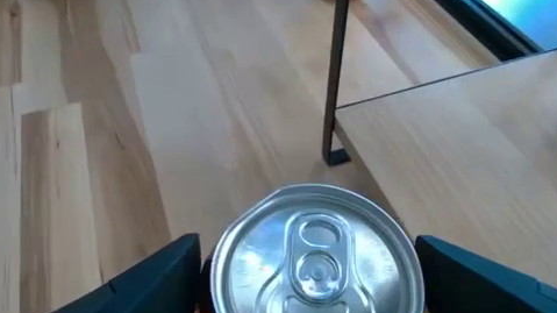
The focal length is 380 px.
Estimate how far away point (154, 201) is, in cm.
25.1
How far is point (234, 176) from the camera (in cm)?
26.4
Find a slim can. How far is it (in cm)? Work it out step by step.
Pixel: (312, 297)
Edges: (202, 289), (422, 289)
Size in pixels = 422 - 202 = 220 px
Real size ≈ 5.4 cm
Depth = focal length × real size / size in pixels = 380 × 5.4 / 220 = 9.3 cm
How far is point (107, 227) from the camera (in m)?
0.239
